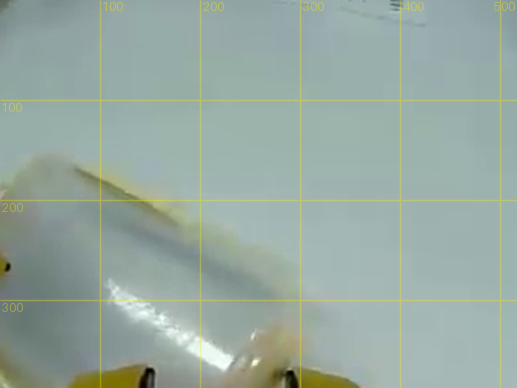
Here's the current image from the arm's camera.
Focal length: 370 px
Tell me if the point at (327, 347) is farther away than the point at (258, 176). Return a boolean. false
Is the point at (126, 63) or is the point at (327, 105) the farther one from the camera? the point at (126, 63)
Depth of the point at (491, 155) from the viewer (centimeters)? 23.7 centimeters
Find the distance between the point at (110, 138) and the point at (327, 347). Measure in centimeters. 23.3 centimeters
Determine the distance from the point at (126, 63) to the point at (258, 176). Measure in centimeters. 20.3 centimeters
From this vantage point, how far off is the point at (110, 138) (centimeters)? 28.9 centimeters
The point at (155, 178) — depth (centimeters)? 26.1 centimeters
